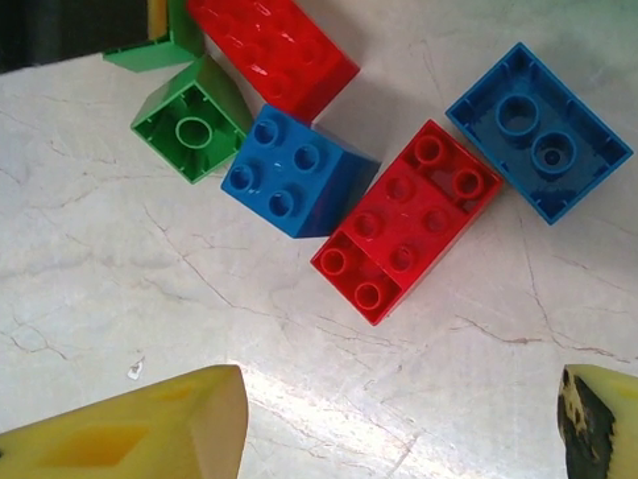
Do you know how wide the red lego near column 435, row 188 is? No need to be exact. 0.03 metres
Confirm or deny: the blue brick near column 533, row 128 is wider than 0.06 metres. True or false? False
Actual length of the red lego near column 435, row 188, please. No need to be exact. 0.06 metres
I'd like the distance from the camera to the green lego near column 195, row 119. No need to be exact. 0.19 metres
Measure longest side of the blue brick near column 533, row 128. No need to be exact. 0.05 metres
Tell me the distance between the blue brick near column 533, row 128 and the green lego near column 195, row 119. No need to be exact. 0.12 metres
